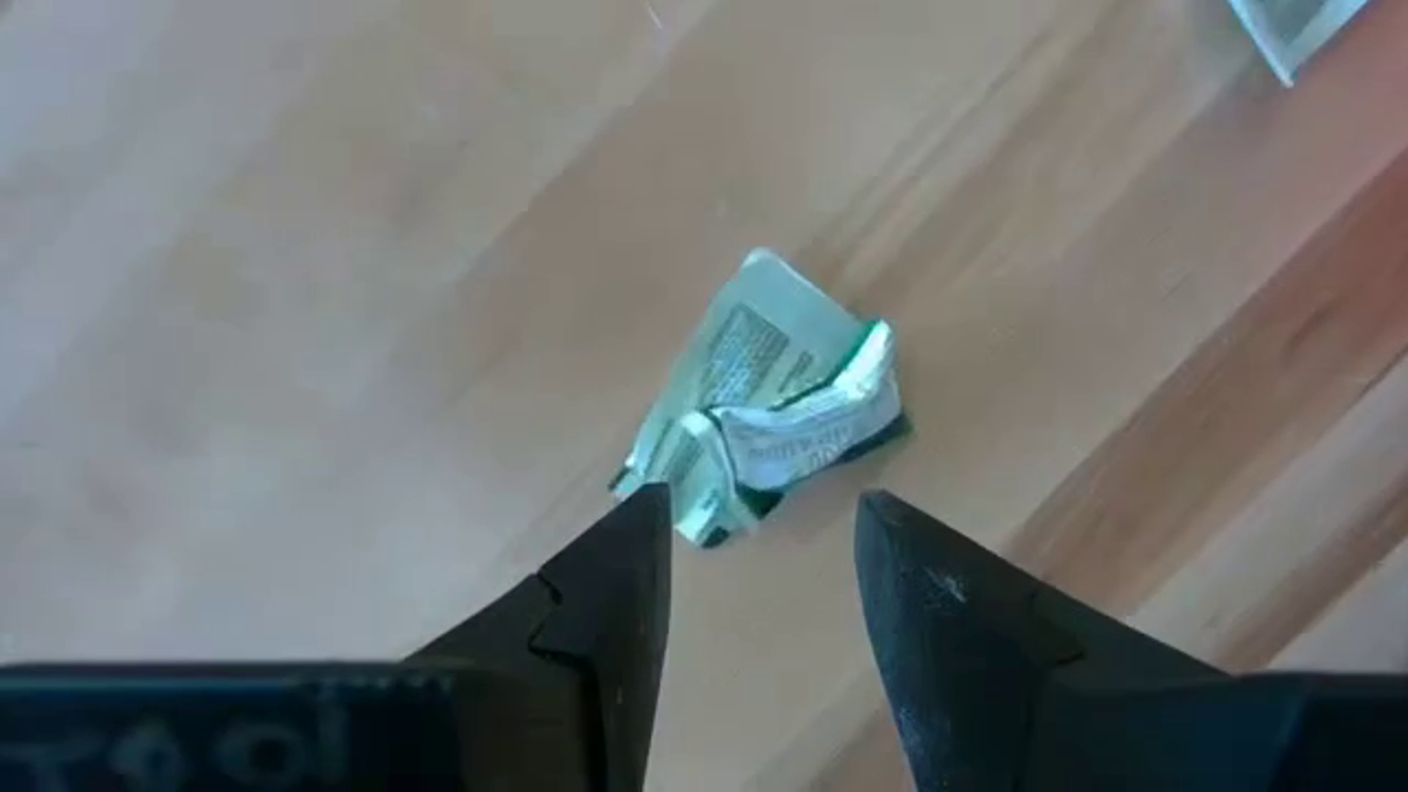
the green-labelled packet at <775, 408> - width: 4.2 cm
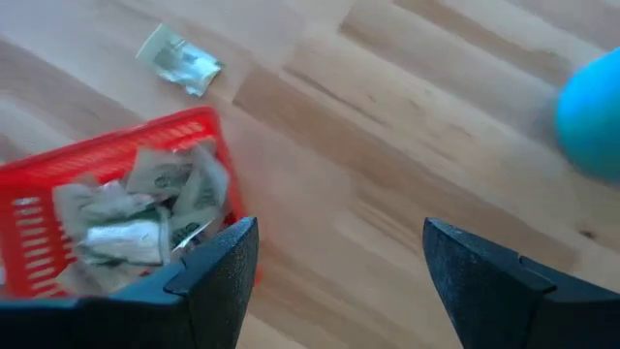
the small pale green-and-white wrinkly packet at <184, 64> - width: 3.5 cm
